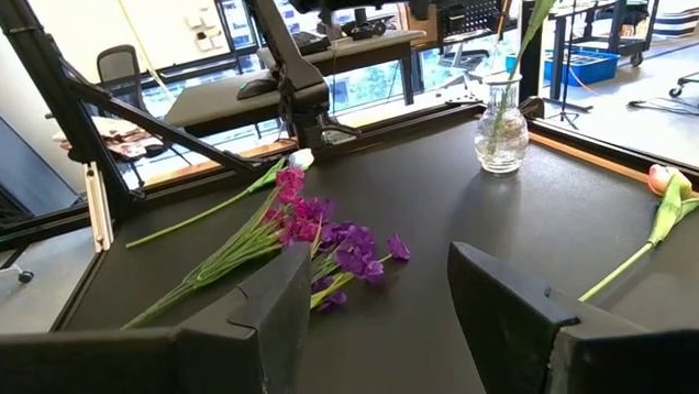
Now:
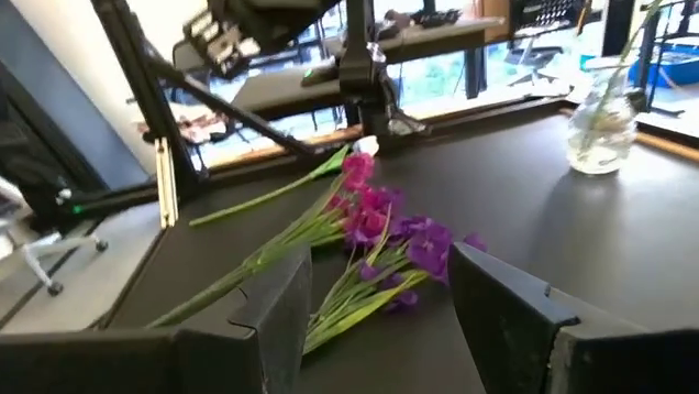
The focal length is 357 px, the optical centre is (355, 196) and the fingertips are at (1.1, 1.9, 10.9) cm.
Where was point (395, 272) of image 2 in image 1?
[326, 275]
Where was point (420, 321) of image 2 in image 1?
[352, 319]
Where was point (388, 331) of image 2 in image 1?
[321, 329]
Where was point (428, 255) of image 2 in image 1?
[353, 258]
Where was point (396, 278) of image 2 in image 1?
[326, 281]
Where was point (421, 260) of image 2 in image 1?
[346, 263]
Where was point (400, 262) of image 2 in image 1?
[330, 266]
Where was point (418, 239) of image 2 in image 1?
[345, 244]
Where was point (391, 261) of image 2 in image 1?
[323, 265]
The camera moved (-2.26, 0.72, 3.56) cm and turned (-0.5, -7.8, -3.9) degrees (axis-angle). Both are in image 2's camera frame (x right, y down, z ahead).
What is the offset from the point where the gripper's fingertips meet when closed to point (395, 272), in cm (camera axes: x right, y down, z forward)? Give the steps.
Same point in image 1: (326, 275)
Lens distortion: small
Corrected for the turn = (326, 275) rotated by (0.5, 7.8, 3.9) degrees = (369, 271)
Parallax in x = 369 - 395 = -26 px
Pixels from centre = 369 - 355 = 14 px
Depth = (focal length × move right - pixels from centre × move ahead) / parallax = (357 × (-2.26) - 14 × 3.56) / (-26) = (-806.82 - 49.84) / (-26) = -856.66 / (-26) = 32.9 cm
Right of the camera = (x - centre x) × depth / focal length = (395 - 355) × 32.9 / 357 = 3.7 cm
Down from the camera = (y - centre y) × depth / focal length = (272 - 196) × 32.9 / 357 = 7.0 cm
From the fingertips = (right, down, depth) - fingertips = (3.7, 7.0, 32.9) - (1.1, 1.9, 10.9) = (2.6, 5.1, 22.0) cm
Is that point where the fingertips would close? no
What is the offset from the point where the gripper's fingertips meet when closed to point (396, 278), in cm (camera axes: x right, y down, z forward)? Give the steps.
Same point in image 1: (326, 281)
Lens distortion: small
Corrected for the turn = (326, 281) rotated by (0.5, 7.8, 3.9) degrees = (369, 277)
Parallax in x = 369 - 396 = -27 px
Pixels from centre = 369 - 355 = 14 px
Depth = (focal length × move right - pixels from centre × move ahead) / parallax = (357 × (-2.26) - 14 × 3.56) / (-27) = (-806.82 - 49.84) / (-27) = -856.66 / (-27) = 31.7 cm
Right of the camera = (x - centre x) × depth / focal length = (396 - 355) × 31.7 / 357 = 3.6 cm
Down from the camera = (y - centre y) × depth / focal length = (278 - 196) × 31.7 / 357 = 7.3 cm
From the fingertips = (right, down, depth) - fingertips = (3.6, 7.3, 31.7) - (1.1, 1.9, 10.9) = (2.5, 5.4, 20.8) cm
Is that point where the fingertips would close? no
